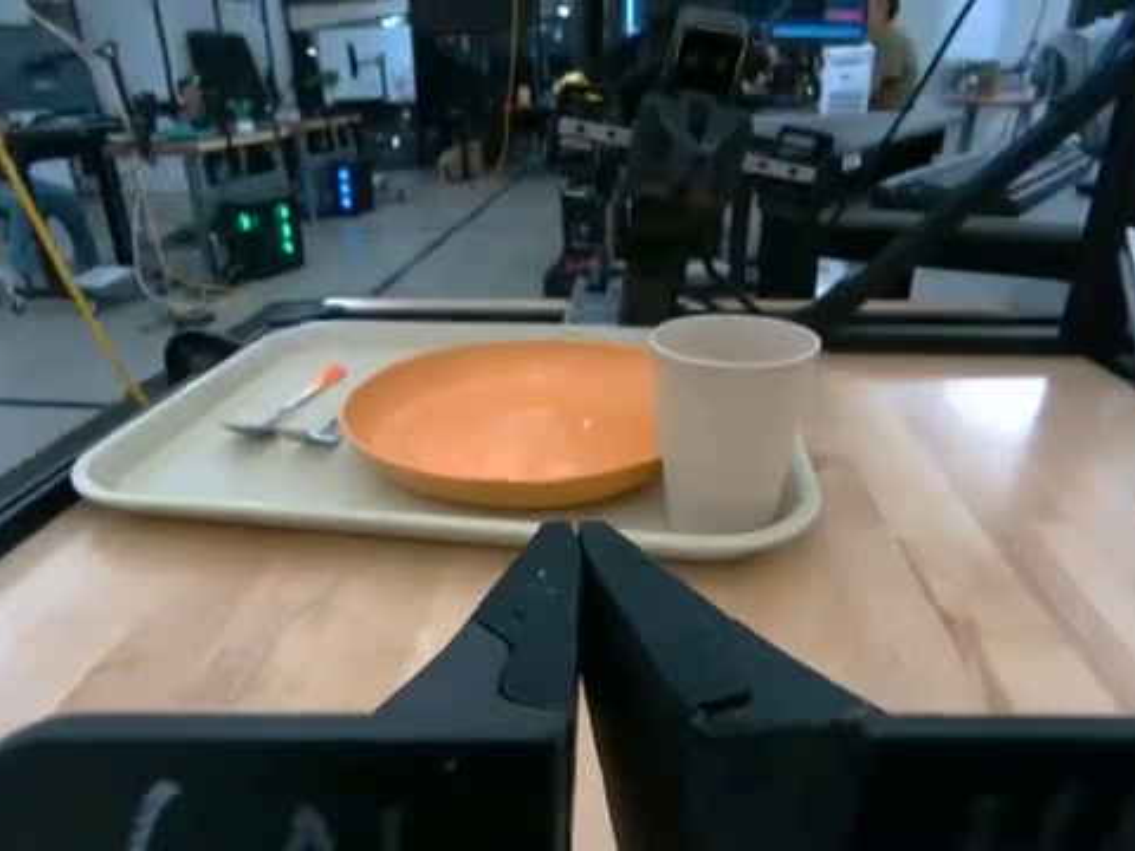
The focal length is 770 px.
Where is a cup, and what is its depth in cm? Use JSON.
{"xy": [743, 469], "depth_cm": 38.2}
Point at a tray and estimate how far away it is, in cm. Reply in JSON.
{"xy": [171, 469], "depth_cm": 52.4}
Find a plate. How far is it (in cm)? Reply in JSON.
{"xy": [497, 424], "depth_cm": 55.7}
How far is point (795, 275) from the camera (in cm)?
93.8
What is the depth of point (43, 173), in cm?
457.7
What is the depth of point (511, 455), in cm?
51.0
